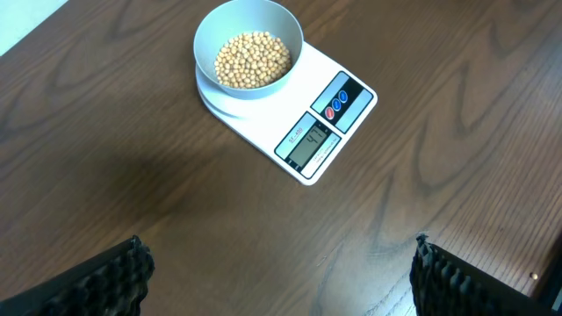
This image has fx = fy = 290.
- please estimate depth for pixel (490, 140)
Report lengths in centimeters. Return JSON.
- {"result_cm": 36.3}
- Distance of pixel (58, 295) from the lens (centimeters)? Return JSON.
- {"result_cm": 6.1}
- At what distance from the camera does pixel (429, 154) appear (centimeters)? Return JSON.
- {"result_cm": 35.8}
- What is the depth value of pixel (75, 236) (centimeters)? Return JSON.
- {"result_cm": 33.5}
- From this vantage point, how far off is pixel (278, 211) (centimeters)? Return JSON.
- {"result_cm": 34.0}
